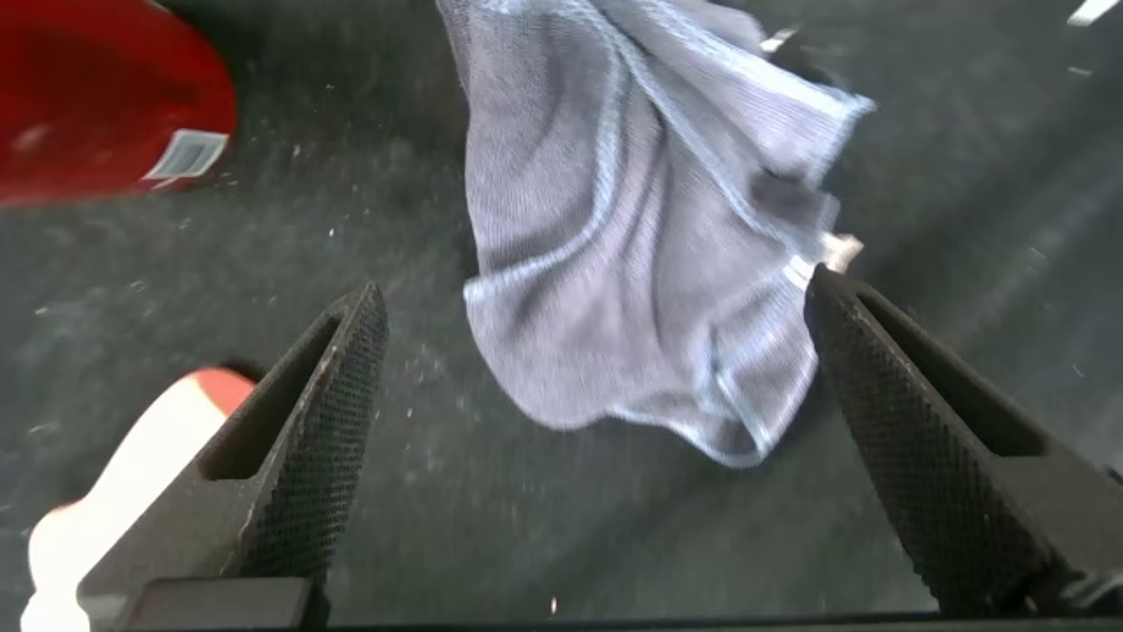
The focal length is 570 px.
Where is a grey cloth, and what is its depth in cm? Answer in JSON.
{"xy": [650, 229], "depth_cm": 18.2}
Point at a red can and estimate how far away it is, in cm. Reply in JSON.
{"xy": [97, 97], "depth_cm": 11.3}
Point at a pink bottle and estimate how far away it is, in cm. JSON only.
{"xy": [121, 492], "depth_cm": 18.0}
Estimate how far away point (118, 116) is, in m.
0.121
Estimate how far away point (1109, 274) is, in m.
0.252
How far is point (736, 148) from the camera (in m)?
0.171
